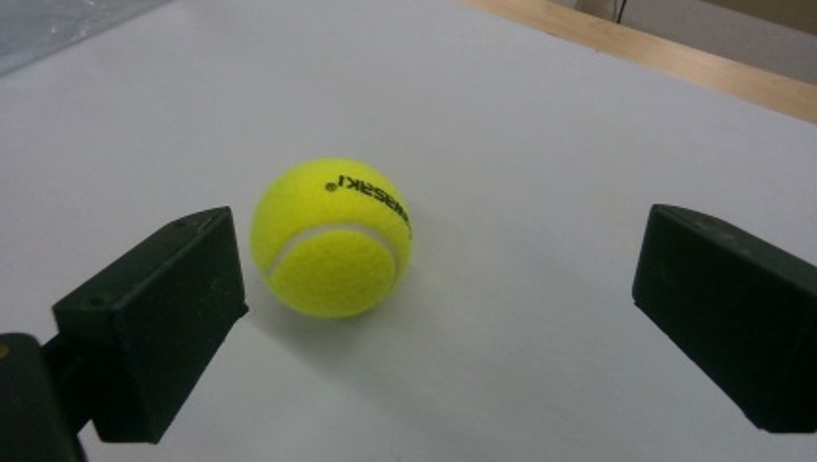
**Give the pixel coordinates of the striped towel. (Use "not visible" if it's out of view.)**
not visible

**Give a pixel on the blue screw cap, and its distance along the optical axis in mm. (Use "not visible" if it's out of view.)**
not visible

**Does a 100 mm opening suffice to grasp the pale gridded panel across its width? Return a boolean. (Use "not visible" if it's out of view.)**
not visible

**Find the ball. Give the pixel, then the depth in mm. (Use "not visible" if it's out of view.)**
(332, 237), 148 mm

